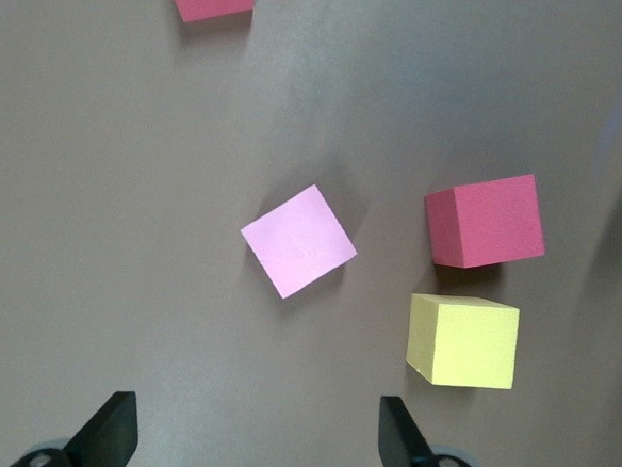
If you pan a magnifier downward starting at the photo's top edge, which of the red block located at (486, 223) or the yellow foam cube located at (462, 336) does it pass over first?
the red block
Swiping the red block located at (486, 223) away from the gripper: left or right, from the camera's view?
right
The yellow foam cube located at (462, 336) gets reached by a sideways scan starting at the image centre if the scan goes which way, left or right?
right
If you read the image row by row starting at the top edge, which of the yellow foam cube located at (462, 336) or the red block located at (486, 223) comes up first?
the red block
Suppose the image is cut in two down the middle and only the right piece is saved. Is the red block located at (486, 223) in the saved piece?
yes
